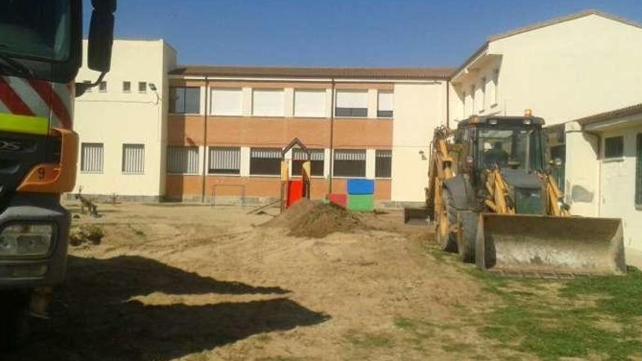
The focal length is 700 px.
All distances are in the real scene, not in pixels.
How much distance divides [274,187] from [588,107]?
17185 millimetres

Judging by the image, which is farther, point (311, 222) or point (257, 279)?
point (311, 222)

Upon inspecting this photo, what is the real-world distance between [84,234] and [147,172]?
2231 cm

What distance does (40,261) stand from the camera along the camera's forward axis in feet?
16.0

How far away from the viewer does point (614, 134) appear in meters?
18.5

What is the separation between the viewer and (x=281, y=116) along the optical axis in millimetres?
37905

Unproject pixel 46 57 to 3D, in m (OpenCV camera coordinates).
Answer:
(-2.04, -0.91, 5.16)

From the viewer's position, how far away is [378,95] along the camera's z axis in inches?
1488

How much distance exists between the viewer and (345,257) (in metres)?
13.8

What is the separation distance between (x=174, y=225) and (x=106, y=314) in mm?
12452

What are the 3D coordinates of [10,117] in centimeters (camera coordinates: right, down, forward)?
(-216, -44, 484)

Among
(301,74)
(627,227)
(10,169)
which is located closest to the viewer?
(10,169)

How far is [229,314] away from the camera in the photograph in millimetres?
8309

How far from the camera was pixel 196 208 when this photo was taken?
33.0m

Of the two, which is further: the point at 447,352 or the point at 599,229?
the point at 599,229

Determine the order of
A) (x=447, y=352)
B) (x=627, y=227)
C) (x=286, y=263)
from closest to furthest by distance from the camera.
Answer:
(x=447, y=352), (x=286, y=263), (x=627, y=227)

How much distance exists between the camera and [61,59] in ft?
17.2

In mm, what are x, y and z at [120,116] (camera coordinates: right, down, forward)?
(-10671, -3434, 37236)

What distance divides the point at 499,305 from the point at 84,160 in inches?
1255

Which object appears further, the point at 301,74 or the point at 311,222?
the point at 301,74

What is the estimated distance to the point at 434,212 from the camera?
1903 cm

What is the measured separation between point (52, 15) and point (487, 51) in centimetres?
2509

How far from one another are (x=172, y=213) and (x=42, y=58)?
77.2ft
